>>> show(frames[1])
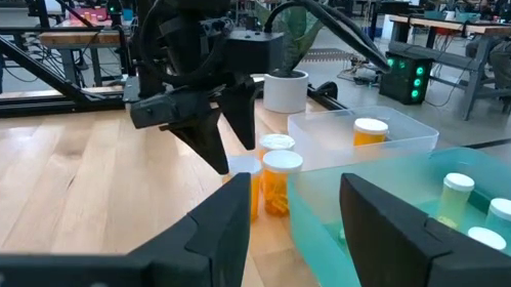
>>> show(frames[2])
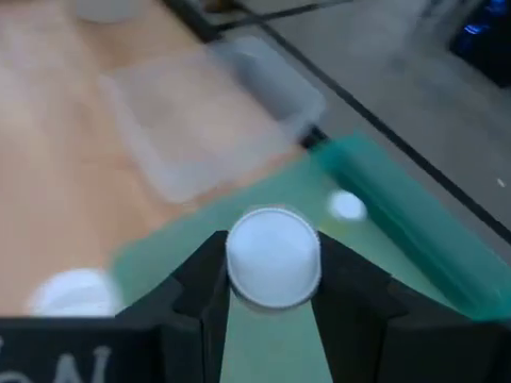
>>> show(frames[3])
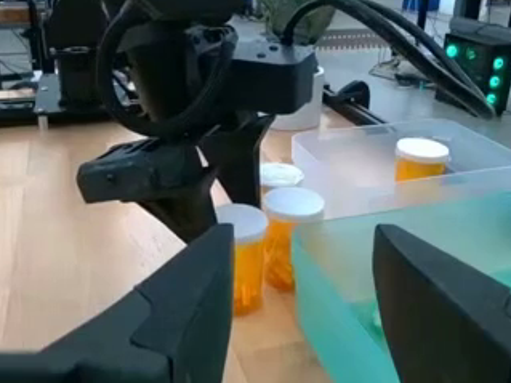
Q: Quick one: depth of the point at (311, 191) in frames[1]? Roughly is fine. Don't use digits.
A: Three hundred sixty-seven millimetres
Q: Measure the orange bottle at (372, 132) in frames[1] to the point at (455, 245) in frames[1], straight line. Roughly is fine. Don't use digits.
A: Four hundred twenty-seven millimetres
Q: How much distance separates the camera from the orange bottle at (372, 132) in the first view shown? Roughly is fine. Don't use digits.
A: Four hundred sixty-seven millimetres
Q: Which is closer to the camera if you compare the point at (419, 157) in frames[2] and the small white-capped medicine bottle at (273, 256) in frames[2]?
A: The small white-capped medicine bottle at (273, 256) in frames[2]
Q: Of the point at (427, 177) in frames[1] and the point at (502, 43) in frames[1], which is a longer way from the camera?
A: The point at (502, 43) in frames[1]
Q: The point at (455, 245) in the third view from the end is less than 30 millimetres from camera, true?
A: No
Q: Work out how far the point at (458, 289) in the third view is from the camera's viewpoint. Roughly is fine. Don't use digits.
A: Seventy-seven millimetres
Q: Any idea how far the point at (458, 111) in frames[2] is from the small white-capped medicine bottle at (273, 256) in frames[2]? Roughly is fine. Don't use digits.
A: Two thousand five hundred eighteen millimetres
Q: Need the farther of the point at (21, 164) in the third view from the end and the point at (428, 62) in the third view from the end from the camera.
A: The point at (428, 62) in the third view from the end
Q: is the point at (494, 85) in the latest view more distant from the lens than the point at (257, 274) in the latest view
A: Yes
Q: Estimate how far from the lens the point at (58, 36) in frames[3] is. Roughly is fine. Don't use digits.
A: Six hundred sixty-one millimetres
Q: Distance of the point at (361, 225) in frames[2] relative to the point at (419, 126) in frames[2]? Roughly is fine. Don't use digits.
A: One thousand nine hundred three millimetres
